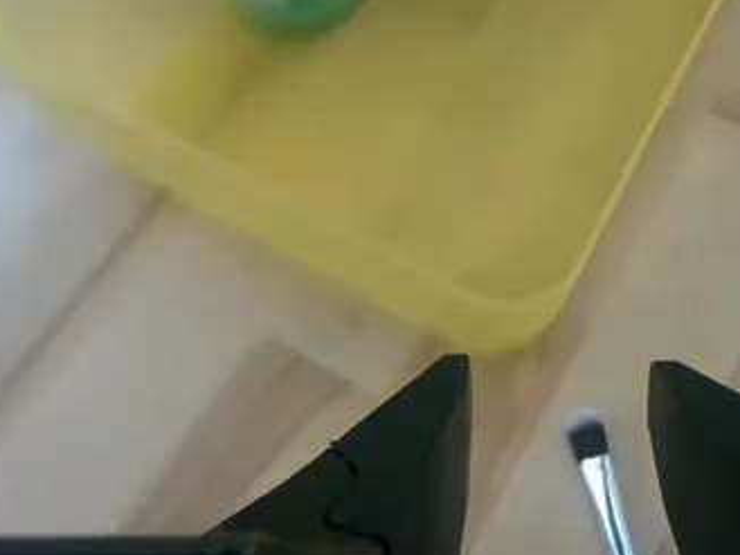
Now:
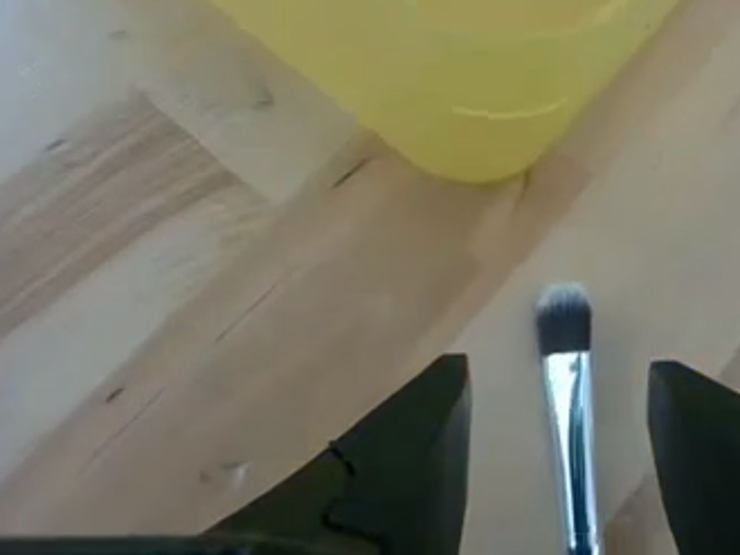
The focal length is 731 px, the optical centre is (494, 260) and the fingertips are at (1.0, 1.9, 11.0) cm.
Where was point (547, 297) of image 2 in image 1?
[572, 420]
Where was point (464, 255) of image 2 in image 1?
[511, 403]
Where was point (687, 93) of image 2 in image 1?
[637, 255]
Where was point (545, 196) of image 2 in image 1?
[556, 351]
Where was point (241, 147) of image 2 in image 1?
[347, 360]
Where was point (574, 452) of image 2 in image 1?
[612, 523]
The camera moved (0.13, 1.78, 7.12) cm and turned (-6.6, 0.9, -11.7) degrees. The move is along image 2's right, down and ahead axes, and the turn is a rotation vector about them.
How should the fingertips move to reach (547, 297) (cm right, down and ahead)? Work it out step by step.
Same point in image 1: (572, 420)
Lens distortion: small
With the camera's turn undone = (572, 420) rotated by (6.6, -0.9, 11.7) degrees = (534, 345)
Parallax in y = 345 - 297 = 48 px
Pixels from centre = 345 - 260 = 85 px
Depth = (focal length · move down - pixels from centre · move ahead) / parallax = (731 · 1.78 - 85 · 7.12) / 48 = (1301.18 - 605.2) / 48 = 695.98 / 48 = 14.5 cm
Right of the camera = (x - centre x) · depth / focal length = (547 - 494) · 14.5 / 731 = 1.1 cm
Down from the camera = (y - centre y) · depth / focal length = (297 - 260) · 14.5 / 731 = 0.7 cm
Offset = (right, down, depth) - fingertips = (1.1, 0.7, 14.5) - (1.0, 1.9, 11.0) = (0.1, -1.2, 3.5) cm
Between the fingers? no
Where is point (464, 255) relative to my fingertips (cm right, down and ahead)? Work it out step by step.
Same point in image 1: (511, 403)
Lens distortion: small
With the camera's turn undone = (511, 403) rotated by (6.6, -0.9, 11.7) degrees = (479, 317)
Parallax in y = 317 - 255 = 62 px
Pixels from centre = 317 - 260 = 57 px
Depth = (focal length · move down - pixels from centre · move ahead) / parallax = (731 · 1.78 - 57 · 7.12) / 62 = (1301.18 - 405.84) / 62 = 895.34 / 62 = 14.4 cm
Right of the camera = (x - centre x) · depth / focal length = (464 - 494) · 14.4 / 731 = -0.6 cm
Down from the camera = (y - centre y) · depth / focal length = (255 - 260) · 14.4 / 731 = -0.1 cm
Offset = (right, down, depth) - fingertips = (-0.6, -0.1, 14.4) - (1.0, 1.9, 11.0) = (-1.6, -2.0, 3.4) cm
Between the fingers? no
